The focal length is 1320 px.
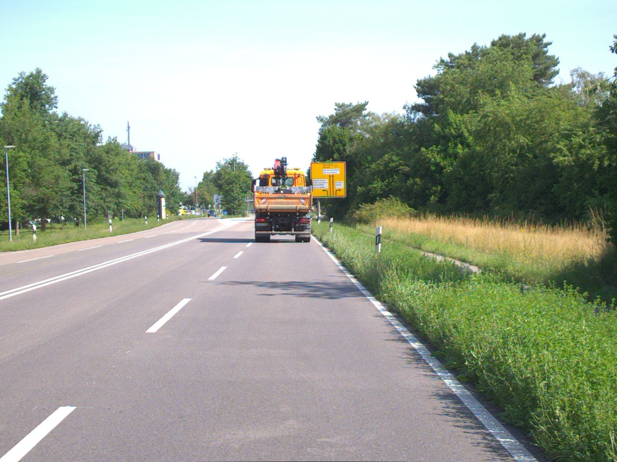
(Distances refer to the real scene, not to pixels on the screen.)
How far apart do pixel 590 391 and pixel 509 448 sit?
2.56 ft

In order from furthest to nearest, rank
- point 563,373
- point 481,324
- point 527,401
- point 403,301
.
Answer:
point 403,301
point 481,324
point 527,401
point 563,373

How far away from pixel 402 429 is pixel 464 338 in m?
3.30

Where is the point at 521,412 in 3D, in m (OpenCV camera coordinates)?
(1.50, 1.27, 9.32)

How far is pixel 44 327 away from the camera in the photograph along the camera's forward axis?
1667cm

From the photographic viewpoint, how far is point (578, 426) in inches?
305

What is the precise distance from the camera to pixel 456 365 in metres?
12.7

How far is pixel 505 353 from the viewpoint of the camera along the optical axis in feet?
34.2

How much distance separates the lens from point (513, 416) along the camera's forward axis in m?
9.63

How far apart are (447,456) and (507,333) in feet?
10.0

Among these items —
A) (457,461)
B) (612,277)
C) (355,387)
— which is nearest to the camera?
(457,461)

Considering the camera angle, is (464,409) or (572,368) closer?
(572,368)

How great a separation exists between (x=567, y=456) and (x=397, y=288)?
13.7 meters

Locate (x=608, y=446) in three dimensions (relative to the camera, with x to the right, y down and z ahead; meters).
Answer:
(1.62, 1.15, 7.14)

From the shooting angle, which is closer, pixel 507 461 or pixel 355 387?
pixel 507 461

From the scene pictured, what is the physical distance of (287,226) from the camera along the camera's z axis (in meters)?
57.7

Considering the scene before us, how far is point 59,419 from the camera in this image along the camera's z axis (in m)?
9.43

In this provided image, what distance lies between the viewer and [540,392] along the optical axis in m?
8.88

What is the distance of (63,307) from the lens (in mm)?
19631

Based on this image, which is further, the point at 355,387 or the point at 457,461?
the point at 355,387

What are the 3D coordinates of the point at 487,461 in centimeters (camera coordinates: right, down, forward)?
(108, 139, 799)

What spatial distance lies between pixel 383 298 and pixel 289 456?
14.1 metres

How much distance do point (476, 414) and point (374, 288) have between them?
49.8 feet
